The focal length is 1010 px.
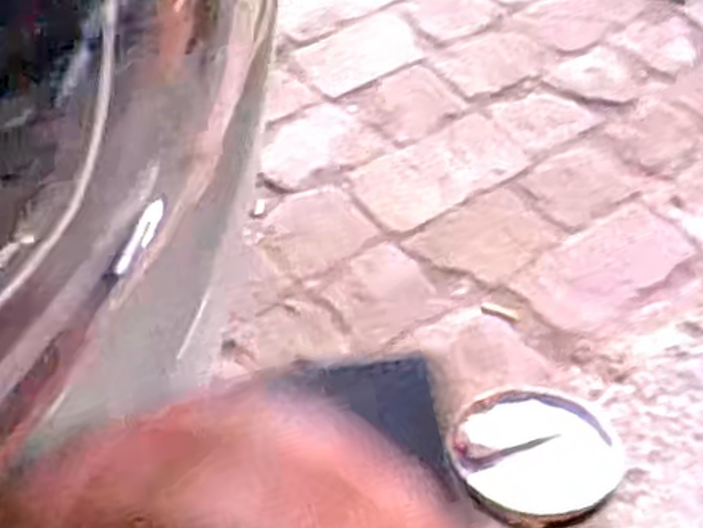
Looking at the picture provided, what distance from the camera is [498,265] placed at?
1.203 metres

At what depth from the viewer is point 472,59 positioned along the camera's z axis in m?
1.400

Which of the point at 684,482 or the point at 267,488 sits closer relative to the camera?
the point at 267,488

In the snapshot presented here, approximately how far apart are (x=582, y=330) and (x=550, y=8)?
568mm

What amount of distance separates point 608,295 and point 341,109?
0.420m

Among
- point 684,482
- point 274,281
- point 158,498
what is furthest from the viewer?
point 274,281

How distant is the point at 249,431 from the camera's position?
19.6 centimetres

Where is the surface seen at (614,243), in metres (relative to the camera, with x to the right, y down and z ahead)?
(0.318, -0.025, 1.237)

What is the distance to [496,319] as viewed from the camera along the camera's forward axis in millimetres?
1150

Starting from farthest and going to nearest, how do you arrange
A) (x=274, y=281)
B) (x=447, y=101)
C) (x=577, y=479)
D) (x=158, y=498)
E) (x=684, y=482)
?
(x=447, y=101) > (x=274, y=281) > (x=684, y=482) > (x=577, y=479) > (x=158, y=498)

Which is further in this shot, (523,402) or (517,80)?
(517,80)

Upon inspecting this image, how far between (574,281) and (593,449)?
328 millimetres

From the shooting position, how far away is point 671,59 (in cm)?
148.9

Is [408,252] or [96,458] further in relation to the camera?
[408,252]

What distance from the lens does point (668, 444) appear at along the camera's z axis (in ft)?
3.483

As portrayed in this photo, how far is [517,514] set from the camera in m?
0.871

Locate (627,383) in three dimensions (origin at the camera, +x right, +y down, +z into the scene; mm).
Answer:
(299, 130, 1110)

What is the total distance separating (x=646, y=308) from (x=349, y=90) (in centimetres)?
47.6

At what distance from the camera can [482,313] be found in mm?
1149

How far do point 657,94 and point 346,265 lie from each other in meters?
0.540

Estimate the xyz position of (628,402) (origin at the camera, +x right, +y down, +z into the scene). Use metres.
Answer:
(0.296, 0.148, 1.093)

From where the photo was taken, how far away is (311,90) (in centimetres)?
135.1

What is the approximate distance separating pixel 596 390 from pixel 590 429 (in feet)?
0.583
